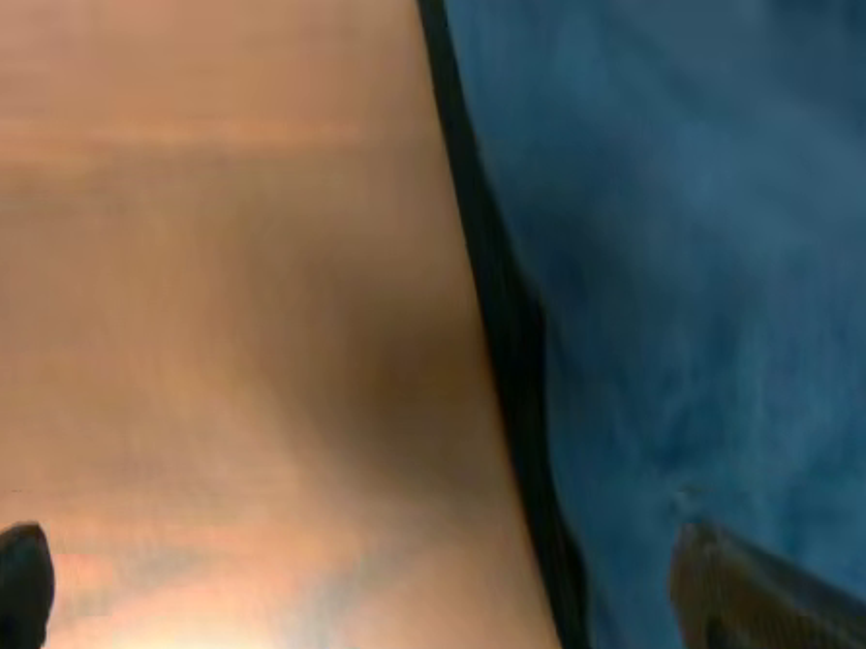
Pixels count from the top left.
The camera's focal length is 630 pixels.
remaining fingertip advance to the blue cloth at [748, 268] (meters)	0.182
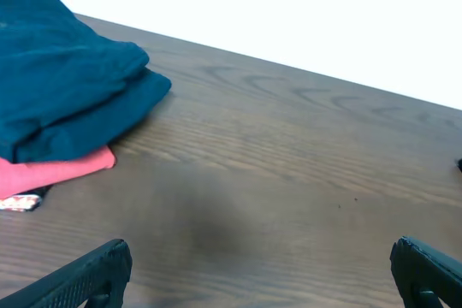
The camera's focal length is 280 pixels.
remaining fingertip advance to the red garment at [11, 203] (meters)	0.181
